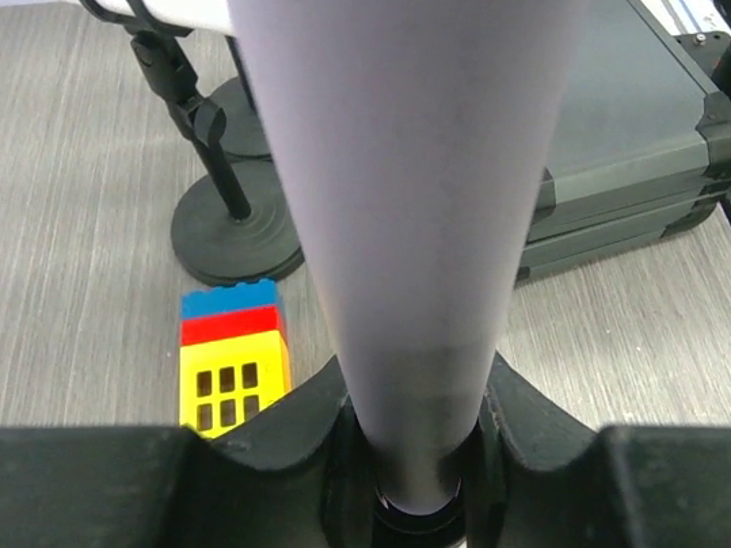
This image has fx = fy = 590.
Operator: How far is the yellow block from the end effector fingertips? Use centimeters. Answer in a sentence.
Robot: The gap from the gripper tips to the yellow block is around 25.6 centimetres.
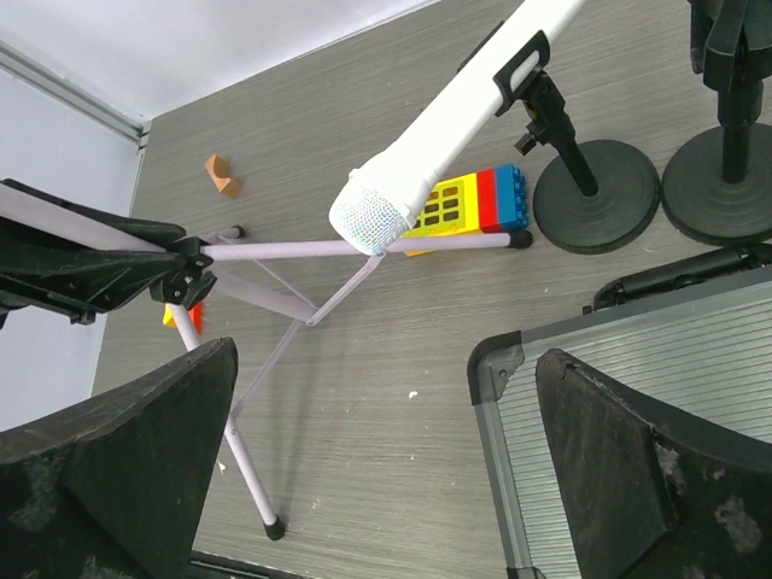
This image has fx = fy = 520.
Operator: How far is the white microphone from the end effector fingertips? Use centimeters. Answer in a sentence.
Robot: The gap from the gripper tips to the white microphone is around 16.3 centimetres.
